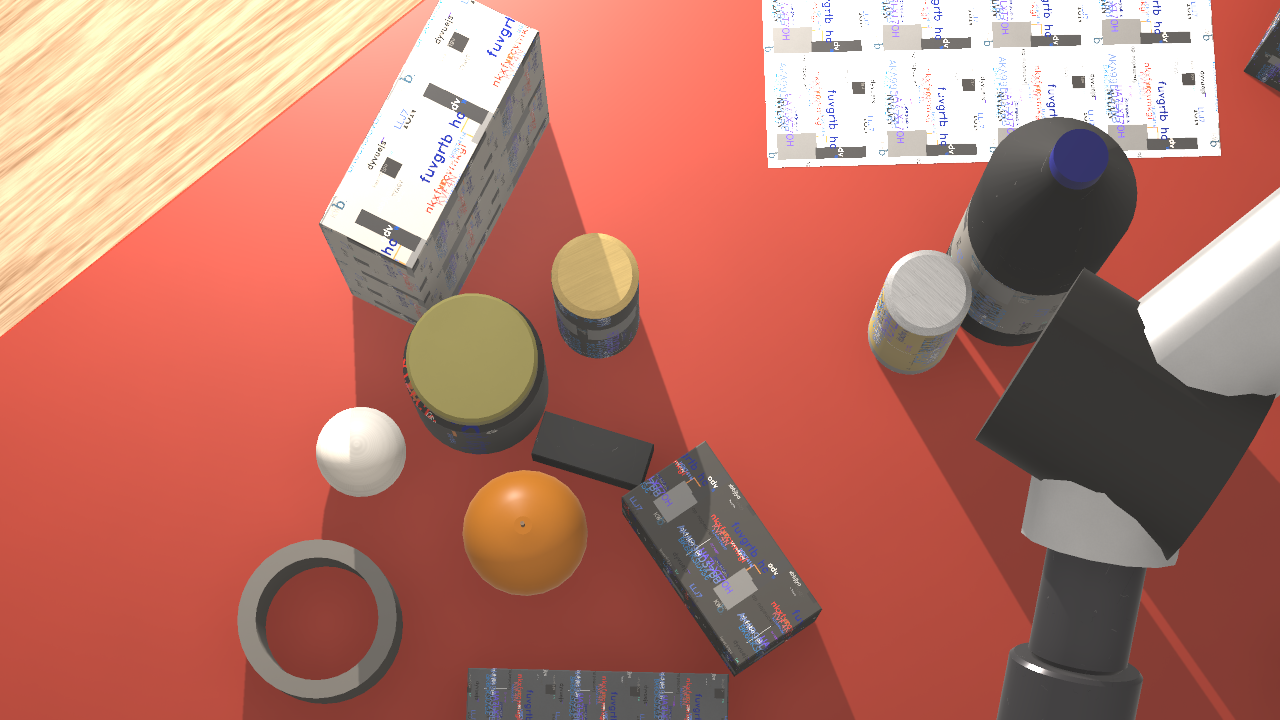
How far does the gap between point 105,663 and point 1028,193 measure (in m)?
0.66

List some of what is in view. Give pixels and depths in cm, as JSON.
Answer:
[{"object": "block", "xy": [592, 451], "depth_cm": 179.3}, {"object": "box", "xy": [439, 160], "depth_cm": 165.7}]

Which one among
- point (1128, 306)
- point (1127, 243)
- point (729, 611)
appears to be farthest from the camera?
point (1127, 243)

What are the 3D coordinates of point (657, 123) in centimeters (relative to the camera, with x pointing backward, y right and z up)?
(-186.3, 1.2, 15.5)

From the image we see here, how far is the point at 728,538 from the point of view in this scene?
1734 mm

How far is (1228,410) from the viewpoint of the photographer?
4.595 ft

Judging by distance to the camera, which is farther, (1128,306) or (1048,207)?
(1048,207)

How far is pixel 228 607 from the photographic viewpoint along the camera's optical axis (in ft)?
5.92

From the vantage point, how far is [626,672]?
5.792ft

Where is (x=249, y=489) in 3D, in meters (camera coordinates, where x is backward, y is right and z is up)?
(-1.817, -0.250, -0.083)

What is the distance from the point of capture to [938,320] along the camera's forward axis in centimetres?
170.1

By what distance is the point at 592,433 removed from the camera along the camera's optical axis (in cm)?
179.5

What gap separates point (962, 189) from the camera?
1.85 metres

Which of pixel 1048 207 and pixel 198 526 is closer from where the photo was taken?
pixel 1048 207

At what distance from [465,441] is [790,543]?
0.22 m

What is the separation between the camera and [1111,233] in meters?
1.60

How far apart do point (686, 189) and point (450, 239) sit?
20.4cm

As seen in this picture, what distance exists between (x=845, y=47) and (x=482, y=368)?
34.8cm
